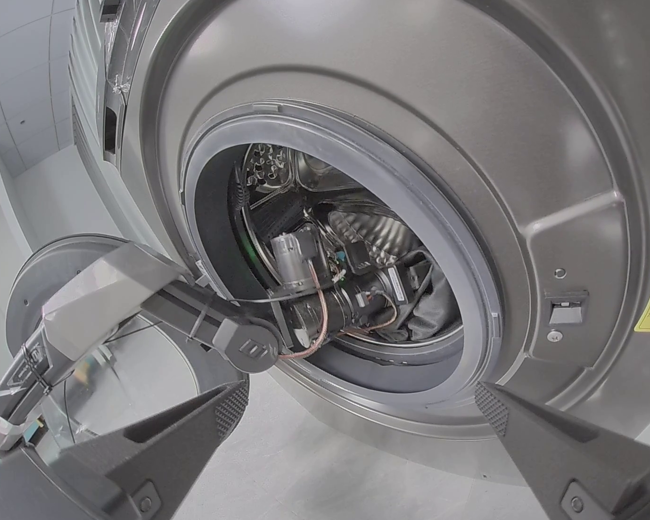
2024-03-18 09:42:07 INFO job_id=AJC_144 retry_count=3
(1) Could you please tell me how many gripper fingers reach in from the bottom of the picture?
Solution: Two fingers
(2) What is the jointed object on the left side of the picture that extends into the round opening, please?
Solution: It is a robot arm.
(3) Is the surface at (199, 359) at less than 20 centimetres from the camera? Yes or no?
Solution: No.
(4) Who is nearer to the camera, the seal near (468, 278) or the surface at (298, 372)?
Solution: The seal near (468, 278) is nearer.
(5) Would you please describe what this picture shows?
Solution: A robot arm reaches into the open drum of a front-loading washing machine or dryer, with two dark gripper fingers in the foreground.
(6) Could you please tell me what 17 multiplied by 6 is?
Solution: It is 102
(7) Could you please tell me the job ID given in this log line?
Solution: The job ID is AJC_144.
